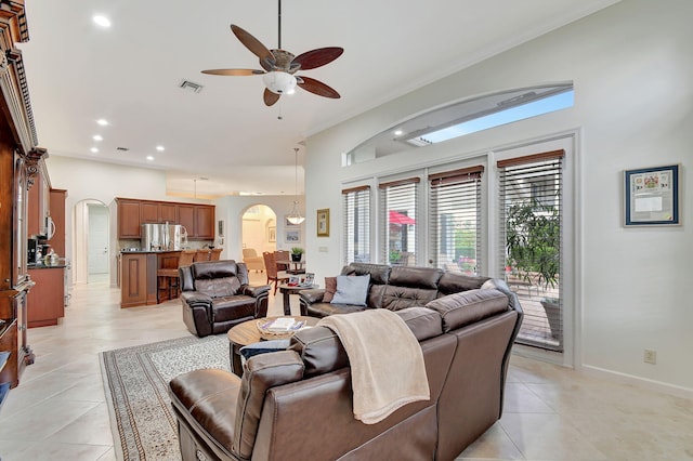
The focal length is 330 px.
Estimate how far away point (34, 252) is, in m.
4.664
